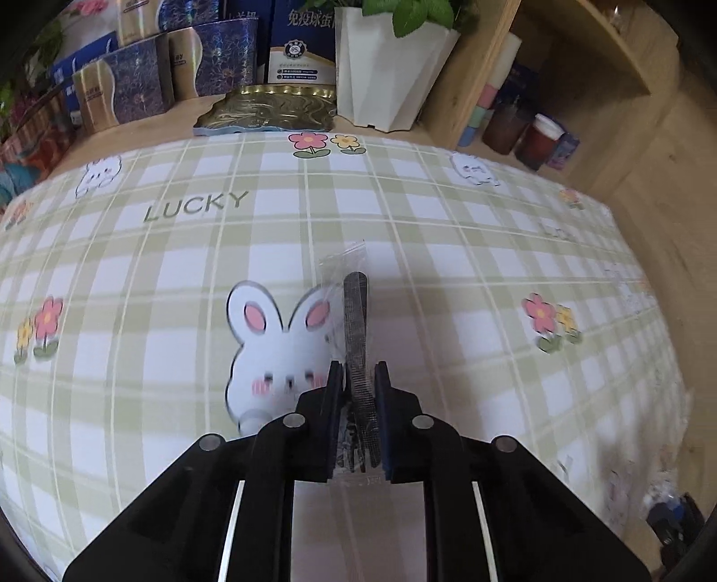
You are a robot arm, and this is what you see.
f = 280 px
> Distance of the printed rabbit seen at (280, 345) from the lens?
The distance from the camera to the printed rabbit seen at (280, 345) is 148 mm.
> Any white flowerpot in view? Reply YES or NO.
YES.
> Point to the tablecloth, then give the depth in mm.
(471, 269), 209 mm
